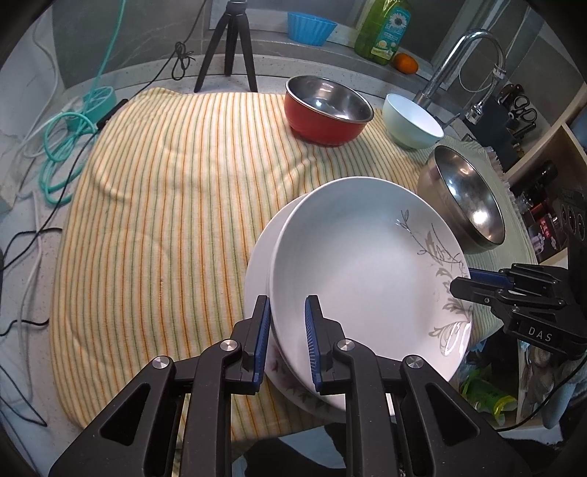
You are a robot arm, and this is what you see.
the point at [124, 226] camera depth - 16.4 cm
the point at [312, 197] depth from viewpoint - 15.0 cm
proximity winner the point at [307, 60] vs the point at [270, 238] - the point at [270, 238]
